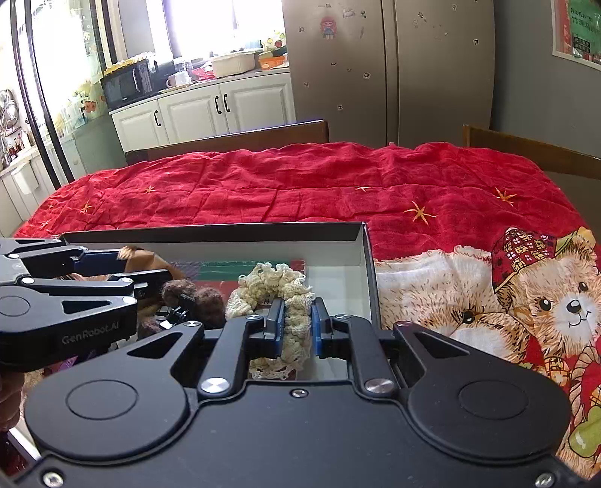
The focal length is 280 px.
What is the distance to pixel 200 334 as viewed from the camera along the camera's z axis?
0.080 meters

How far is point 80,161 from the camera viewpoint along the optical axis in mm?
1524

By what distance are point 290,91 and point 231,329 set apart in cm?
153.8

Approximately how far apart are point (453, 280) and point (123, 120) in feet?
6.873

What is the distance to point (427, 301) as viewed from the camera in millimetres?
172

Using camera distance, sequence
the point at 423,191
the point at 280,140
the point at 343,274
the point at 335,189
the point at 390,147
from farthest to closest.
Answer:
the point at 280,140
the point at 390,147
the point at 335,189
the point at 423,191
the point at 343,274

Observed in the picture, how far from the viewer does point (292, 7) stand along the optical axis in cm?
82.7

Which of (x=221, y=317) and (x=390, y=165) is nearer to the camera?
(x=221, y=317)

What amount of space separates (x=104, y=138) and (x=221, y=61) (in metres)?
1.090

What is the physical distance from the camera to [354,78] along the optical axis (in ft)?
3.271

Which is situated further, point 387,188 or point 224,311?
point 387,188

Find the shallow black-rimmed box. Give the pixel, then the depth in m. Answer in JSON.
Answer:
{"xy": [210, 227], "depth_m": 0.208}

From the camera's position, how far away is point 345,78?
1004 mm

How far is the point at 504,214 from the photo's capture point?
0.225 m

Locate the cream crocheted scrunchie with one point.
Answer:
(280,291)

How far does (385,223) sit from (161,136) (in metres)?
1.828

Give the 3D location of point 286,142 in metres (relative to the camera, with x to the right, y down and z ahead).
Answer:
(-0.022, -0.166, 0.475)

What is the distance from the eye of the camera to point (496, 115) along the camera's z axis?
1.002 metres

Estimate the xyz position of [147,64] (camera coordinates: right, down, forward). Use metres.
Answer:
(-0.946, -1.073, 1.320)
